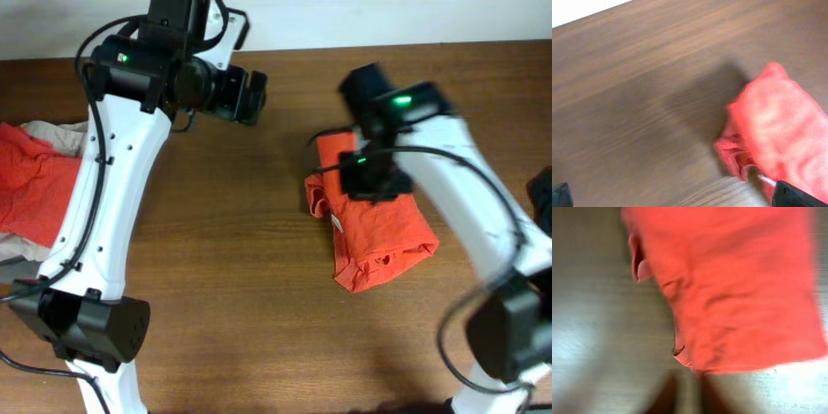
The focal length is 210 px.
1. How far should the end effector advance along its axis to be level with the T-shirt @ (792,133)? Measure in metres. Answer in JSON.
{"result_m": 0.226}
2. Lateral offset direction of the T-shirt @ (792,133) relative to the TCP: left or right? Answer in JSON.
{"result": "right"}
